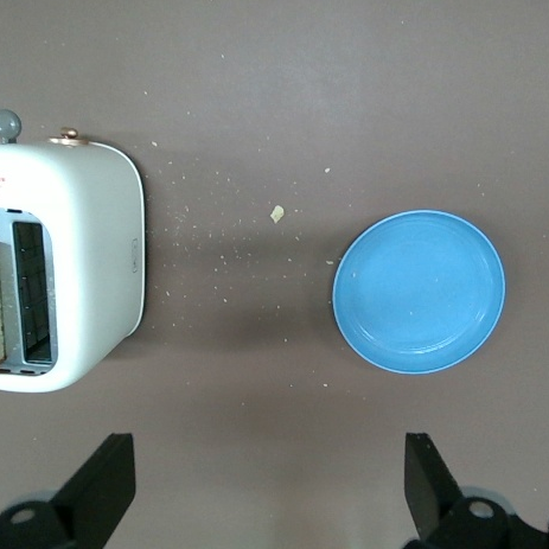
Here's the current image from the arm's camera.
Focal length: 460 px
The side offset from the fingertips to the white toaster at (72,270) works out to 184 mm to the left.
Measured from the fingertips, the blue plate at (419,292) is 413 mm away.
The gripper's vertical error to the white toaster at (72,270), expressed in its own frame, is 41 mm up.
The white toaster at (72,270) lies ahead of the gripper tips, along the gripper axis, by 228 mm.
